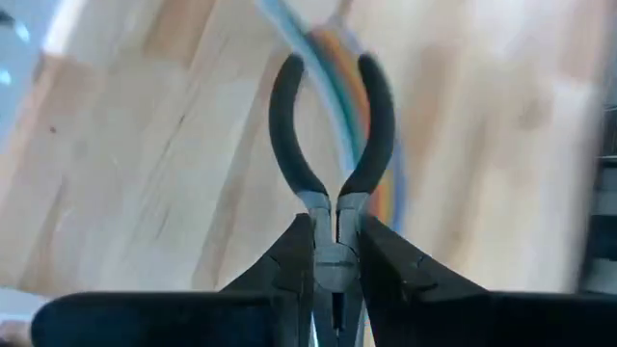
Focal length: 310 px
1. How far off is the surface at (541, 101) from the surface at (550, 75) in metres? Just the number.
0.025
2. Is it the case that the surface at (358, 93) lies farther from the camera than the surface at (67, 258)?
Yes.
3. What's the distance to the surface at (541, 101) from the camera position in metres? Just the number.
0.250
4. If you measured from the camera, would the surface at (550, 75) or the surface at (217, 258) be closer?
surface at (217, 258)
5. Please tell me the depth of the surface at (267, 291) as seen from the camera. [metres] Just the number.
0.057
